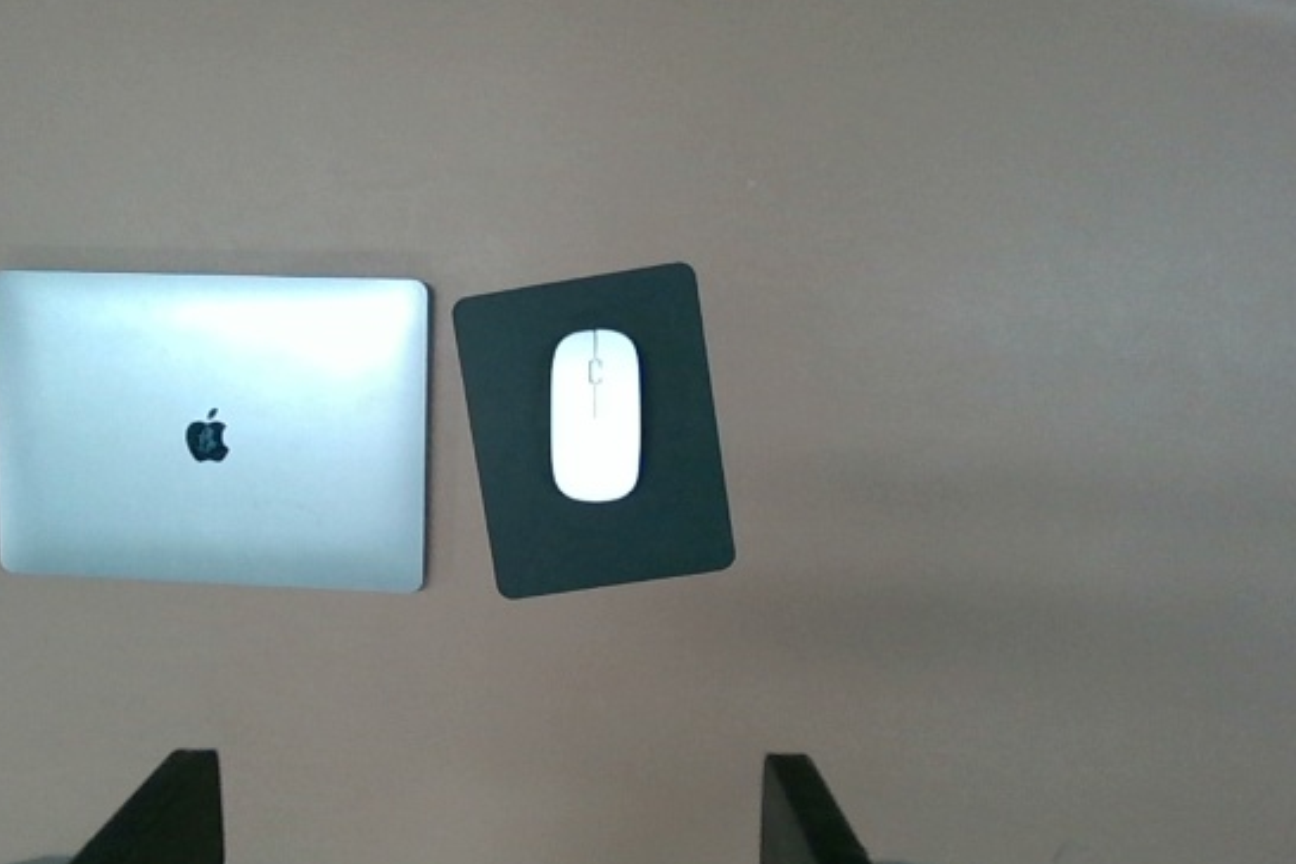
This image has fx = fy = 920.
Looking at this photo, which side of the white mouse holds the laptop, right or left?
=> Left
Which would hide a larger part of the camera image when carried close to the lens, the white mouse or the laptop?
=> The laptop
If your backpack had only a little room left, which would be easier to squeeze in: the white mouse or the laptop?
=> The white mouse
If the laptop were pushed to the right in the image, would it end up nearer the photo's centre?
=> Yes
